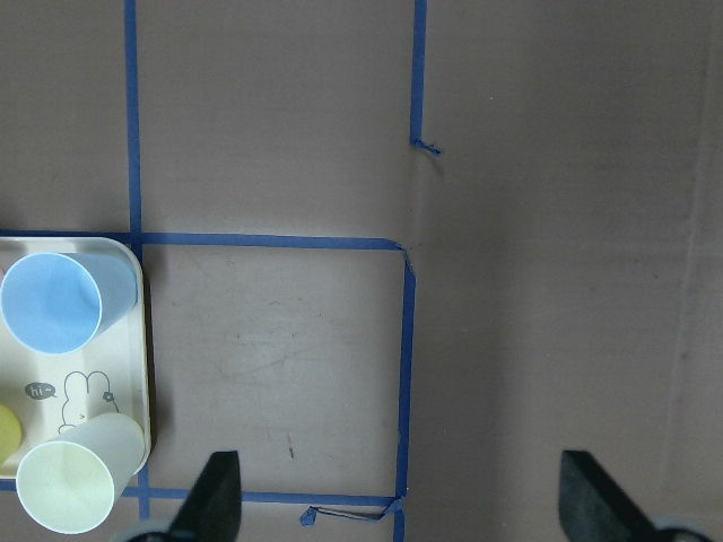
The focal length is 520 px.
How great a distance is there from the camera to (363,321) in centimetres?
46.4

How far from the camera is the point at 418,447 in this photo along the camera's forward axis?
0.479 m

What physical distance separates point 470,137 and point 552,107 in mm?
72

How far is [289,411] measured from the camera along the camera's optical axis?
0.477 m

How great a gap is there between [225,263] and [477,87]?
261 millimetres

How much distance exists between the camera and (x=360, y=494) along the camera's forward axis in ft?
1.595

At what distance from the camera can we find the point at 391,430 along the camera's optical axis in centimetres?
47.7

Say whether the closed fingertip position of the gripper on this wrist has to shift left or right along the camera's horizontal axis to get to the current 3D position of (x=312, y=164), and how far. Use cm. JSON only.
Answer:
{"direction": "left", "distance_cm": 5.7}

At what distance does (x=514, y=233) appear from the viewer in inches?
17.71

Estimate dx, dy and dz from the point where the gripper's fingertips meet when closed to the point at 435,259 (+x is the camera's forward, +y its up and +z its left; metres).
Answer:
(0.294, 0.070, -0.049)

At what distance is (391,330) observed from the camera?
0.464 metres

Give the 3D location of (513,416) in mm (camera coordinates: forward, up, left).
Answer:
(472, -129, -134)

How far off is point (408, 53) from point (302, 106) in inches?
3.86

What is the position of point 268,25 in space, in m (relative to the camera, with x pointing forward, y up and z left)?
(0.432, 0.204, 0.079)

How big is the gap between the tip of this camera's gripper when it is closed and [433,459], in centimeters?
34.3

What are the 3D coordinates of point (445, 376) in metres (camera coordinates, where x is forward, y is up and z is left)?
(0.469, -0.093, -0.073)

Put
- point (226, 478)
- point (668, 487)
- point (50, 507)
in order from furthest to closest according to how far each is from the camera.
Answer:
point (668, 487) > point (50, 507) > point (226, 478)

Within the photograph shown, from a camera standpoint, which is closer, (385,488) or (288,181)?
(288,181)

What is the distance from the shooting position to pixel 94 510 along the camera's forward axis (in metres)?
0.426

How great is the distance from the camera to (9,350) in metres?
0.477

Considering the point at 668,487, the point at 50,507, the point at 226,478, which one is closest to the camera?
the point at 226,478

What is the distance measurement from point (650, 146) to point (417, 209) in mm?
201

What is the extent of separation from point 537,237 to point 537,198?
0.110 feet

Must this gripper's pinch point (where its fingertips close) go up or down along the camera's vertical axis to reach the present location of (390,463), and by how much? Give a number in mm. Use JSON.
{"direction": "down", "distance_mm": 118}

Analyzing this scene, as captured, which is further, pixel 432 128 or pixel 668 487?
pixel 668 487

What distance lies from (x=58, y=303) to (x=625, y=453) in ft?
1.682
